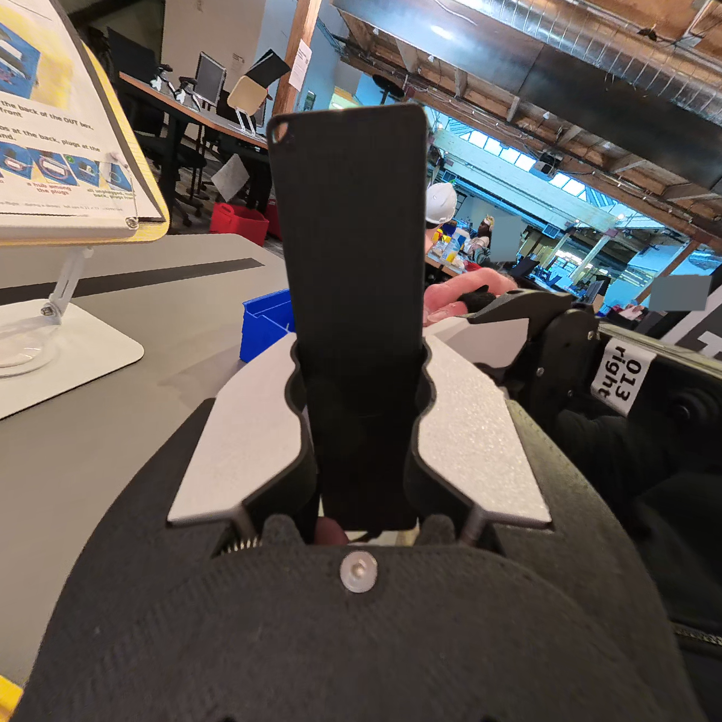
The spot at (468, 19) appears at a camera distance of 323.9 centimetres.
Comparing how far the spot at (660, 448) and the spot at (278, 630) are from the camera, the nearer is the spot at (278, 630).
The distance from the camera to the spot at (613, 489) is 35.4 centimetres.
Seen from the camera, the spot at (154, 347) lies at a depth of 44.6 centimetres.
A string stretched from the spot at (154, 347) to the spot at (40, 705) would measure 48.8 centimetres.
